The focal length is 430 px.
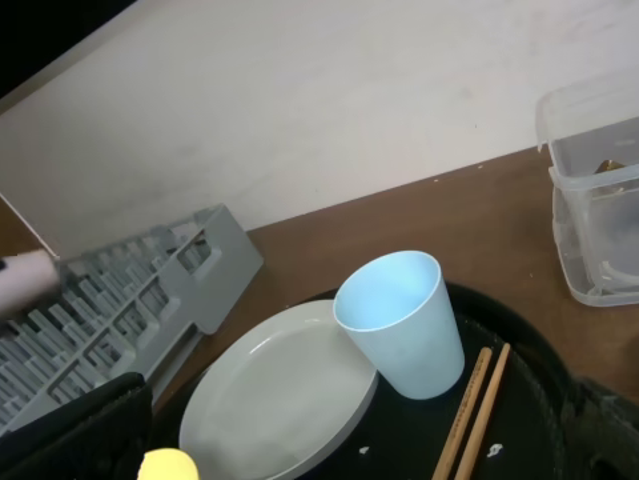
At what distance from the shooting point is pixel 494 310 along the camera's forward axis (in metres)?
0.314

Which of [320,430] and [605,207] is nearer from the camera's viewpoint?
[605,207]

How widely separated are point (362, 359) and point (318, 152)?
38.1cm

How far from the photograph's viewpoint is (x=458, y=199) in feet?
1.732

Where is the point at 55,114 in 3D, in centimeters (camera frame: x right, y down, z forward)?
(-46.3, -22.2, 79.4)

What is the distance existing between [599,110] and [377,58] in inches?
11.33

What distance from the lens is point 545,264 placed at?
0.359 meters

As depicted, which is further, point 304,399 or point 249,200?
point 249,200

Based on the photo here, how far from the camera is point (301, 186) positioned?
70.7cm

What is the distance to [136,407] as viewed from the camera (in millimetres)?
93

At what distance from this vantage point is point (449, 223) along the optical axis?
19.28 inches

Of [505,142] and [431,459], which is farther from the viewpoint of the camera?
[505,142]

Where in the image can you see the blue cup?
(397, 320)

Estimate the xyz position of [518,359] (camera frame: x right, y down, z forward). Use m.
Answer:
(0.136, 0.082, 0.285)

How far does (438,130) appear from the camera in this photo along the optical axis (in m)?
0.580

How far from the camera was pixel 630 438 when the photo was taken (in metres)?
0.068

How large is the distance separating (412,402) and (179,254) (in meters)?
0.302

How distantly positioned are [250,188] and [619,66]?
0.548 meters
